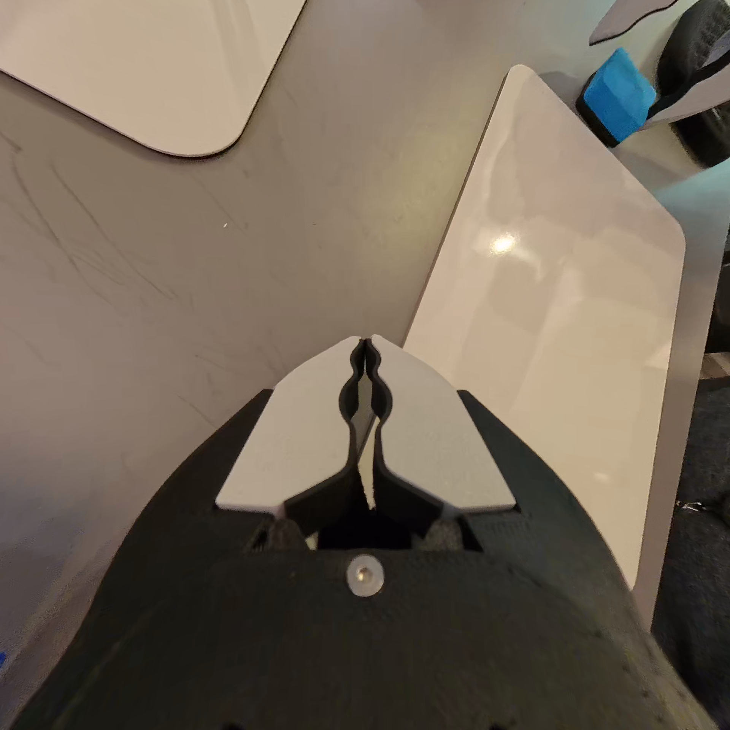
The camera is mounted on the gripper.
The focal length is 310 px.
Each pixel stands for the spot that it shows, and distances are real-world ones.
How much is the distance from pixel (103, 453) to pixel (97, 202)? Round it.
about 4 inches

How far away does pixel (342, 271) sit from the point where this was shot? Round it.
about 6 inches

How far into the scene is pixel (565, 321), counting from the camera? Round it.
about 8 inches

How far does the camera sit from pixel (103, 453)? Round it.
about 4 inches

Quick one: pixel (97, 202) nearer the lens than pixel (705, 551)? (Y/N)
Y

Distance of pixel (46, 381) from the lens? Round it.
about 4 inches

